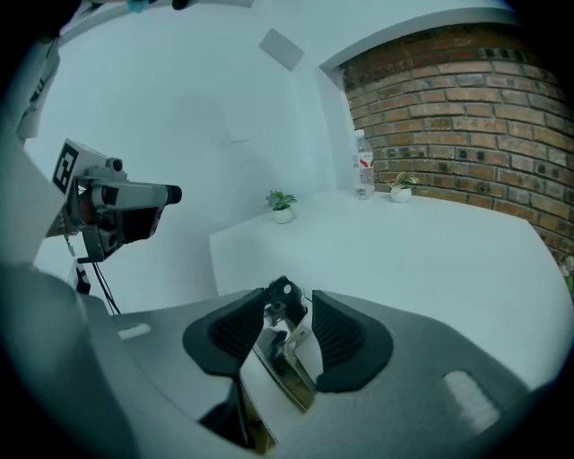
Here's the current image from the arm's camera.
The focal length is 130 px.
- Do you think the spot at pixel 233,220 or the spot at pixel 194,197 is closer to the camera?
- The spot at pixel 194,197
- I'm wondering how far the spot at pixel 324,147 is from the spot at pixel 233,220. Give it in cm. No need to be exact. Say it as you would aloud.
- Fifty-four centimetres
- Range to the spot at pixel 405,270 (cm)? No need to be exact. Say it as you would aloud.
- Fourteen centimetres
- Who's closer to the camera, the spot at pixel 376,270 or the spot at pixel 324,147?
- The spot at pixel 376,270
